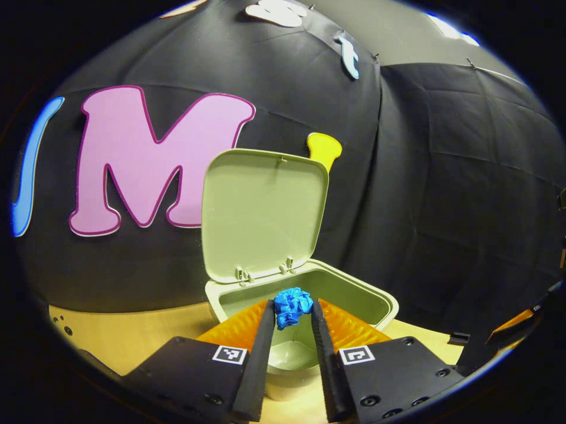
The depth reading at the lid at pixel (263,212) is 24.9 cm.
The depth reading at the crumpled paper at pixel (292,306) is 12.6 cm.
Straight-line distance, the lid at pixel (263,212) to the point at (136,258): 28.2 cm.
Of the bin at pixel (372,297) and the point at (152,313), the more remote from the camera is the point at (152,313).
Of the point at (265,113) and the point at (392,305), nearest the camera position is the point at (392,305).
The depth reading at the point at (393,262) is 74.9 cm.
